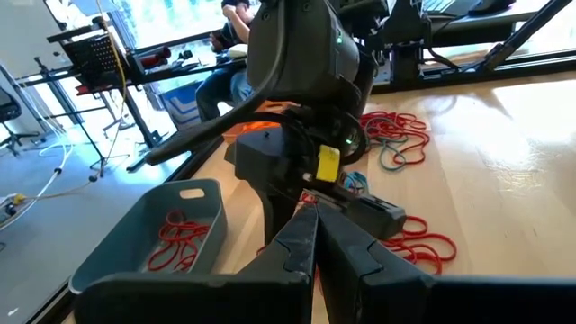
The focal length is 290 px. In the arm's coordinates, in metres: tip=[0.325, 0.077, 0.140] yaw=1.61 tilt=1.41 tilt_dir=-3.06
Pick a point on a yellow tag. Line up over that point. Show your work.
Yellow tag: at (327, 175)
Spot straight below the gripper: below the picture
Offset right in the picture ≈ 0.007 m
Offset up in the picture ≈ 0.101 m
Picture right, in the arm's axes = (cos(yaw), sin(yaw)) = (cos(1.61), sin(1.61)) = (-0.039, 0.999)
Picture up, in the arm's axes = (-sin(yaw), cos(yaw)) = (-0.999, -0.039)
Move = offset right × picture right + offset up × picture up = 0.007 × (-0.039, 0.999) + 0.101 × (-0.999, -0.039) = (-0.101, 0.003) m
Target = tip + move = (0.325, 0.077) + (-0.101, 0.003) = (0.224, 0.080) m
Distance to move = √((-0.101)² + 0.003²) = 0.101 m
Lined up before moving (within 0.02 m)? 0.101 ≥ 0.02, so no
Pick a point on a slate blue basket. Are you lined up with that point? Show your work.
Slate blue basket: at (122, 252)
Spot straight below the gripper: below the picture
Offset right in the picture ≈ -0.225 m
Offset up in the picture ≈ 0.140 m
Picture right, in the arm's axes = (cos(yaw), sin(yaw)) = (cos(1.61), sin(1.61)) = (-0.039, 0.999)
Picture up, in the arm's axes = (-sin(yaw), cos(yaw)) = (-0.999, -0.039)
Move = offset right × picture right + offset up × picture up = -0.225 × (-0.039, 0.999) + 0.140 × (-0.999, -0.039) = (-0.131, -0.230) m
Target = tip + move = (0.325, 0.077) + (-0.131, -0.230) = (0.194, -0.153) m
Distance to move = √((-0.131)² + (-0.230)²) = 0.265 m
Lined up (within 0.02 m)? 0.265 ≥ 0.02, so no
